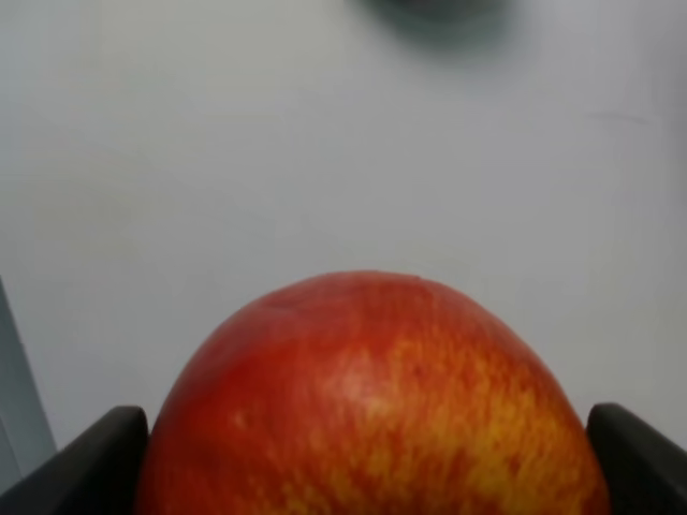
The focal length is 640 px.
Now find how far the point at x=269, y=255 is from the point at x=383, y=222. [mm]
About 52 mm apart.
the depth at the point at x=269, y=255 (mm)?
Somewhere near 285 mm.
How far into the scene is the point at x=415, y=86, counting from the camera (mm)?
Maybe 280 mm.
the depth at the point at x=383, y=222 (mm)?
284 mm from the camera.
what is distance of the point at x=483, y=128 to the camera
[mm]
The point at x=483, y=128 sits about 281 mm away.
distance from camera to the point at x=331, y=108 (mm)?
Approximately 281 mm.
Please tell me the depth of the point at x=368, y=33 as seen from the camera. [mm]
The point at x=368, y=33 sits about 278 mm away.
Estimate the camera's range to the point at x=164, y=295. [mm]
Depth: 287 mm.
